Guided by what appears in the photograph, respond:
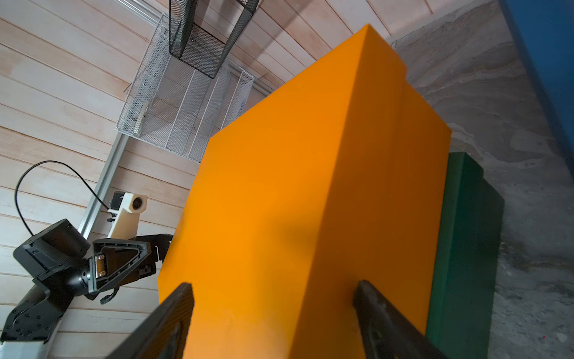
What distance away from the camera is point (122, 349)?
5.9 cm

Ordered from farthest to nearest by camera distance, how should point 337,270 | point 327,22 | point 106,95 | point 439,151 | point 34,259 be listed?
point 106,95 > point 327,22 > point 34,259 > point 439,151 > point 337,270

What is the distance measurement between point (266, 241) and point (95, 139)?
0.697 metres

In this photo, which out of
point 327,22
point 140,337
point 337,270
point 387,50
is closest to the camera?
point 140,337

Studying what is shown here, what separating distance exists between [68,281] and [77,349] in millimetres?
496

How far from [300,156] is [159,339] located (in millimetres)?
97

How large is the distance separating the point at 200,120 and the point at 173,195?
25.3 cm

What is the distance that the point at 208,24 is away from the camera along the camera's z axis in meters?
0.609

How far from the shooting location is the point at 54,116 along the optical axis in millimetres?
502

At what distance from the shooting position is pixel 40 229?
1.682ft

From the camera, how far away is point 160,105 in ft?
1.911

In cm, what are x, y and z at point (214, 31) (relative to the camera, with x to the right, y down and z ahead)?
(-22.7, -43.1, 62.9)

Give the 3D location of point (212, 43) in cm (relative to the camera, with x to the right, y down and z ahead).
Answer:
(-22.1, -37.2, 59.1)

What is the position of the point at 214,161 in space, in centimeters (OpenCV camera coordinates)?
(-10.8, -2.5, 29.9)

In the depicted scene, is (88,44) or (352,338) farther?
(88,44)

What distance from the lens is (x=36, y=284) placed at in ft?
0.972

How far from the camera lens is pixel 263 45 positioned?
2.027 ft

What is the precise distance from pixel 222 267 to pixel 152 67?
2.080ft

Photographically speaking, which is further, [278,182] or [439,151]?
[439,151]

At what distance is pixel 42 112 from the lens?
0.489 metres

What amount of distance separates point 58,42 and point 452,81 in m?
0.861

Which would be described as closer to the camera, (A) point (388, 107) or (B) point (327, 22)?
(A) point (388, 107)

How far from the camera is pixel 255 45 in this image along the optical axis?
62.5cm
